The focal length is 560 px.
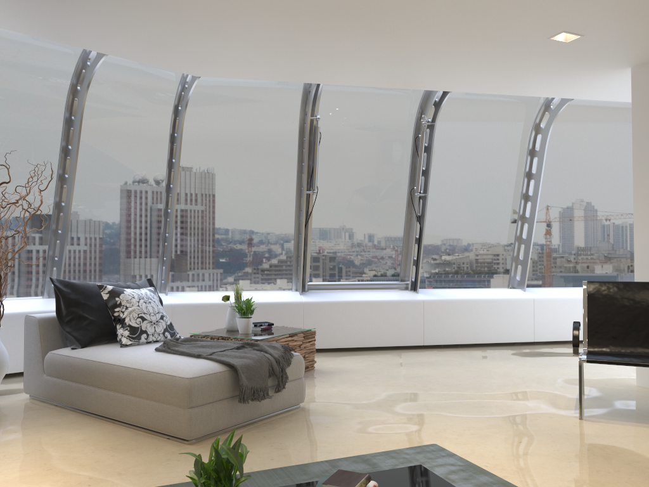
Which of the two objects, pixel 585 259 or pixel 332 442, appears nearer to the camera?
pixel 332 442

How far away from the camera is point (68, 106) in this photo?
224 inches

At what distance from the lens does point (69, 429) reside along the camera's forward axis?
3.78m

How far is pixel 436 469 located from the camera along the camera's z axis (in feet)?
9.91

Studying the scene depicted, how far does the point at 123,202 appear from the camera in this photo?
6.39 metres

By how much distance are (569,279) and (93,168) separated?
648cm

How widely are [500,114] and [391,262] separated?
234cm

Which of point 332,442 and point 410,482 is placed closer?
point 410,482

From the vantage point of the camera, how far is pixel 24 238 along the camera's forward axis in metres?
4.90

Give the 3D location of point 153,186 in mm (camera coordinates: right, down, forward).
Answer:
(-1997, -671, 6573)

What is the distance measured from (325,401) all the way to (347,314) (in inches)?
97.1

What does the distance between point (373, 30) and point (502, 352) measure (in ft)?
14.2

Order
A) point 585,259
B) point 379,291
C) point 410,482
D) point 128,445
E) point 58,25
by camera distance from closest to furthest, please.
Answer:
1. point 410,482
2. point 128,445
3. point 58,25
4. point 379,291
5. point 585,259

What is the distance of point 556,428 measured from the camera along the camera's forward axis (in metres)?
3.80

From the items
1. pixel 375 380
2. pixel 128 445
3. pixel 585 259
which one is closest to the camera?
pixel 128 445

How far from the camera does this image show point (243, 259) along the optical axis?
7.11 metres

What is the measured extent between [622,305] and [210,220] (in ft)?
14.9

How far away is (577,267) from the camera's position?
805 cm

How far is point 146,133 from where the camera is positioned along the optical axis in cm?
635

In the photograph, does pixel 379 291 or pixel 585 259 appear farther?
pixel 585 259

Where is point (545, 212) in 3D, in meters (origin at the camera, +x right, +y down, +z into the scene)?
(3.04, -0.43, 7.73)

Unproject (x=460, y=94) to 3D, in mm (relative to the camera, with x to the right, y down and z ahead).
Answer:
(1652, -1806, 6829)

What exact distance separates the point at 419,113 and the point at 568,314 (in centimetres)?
335
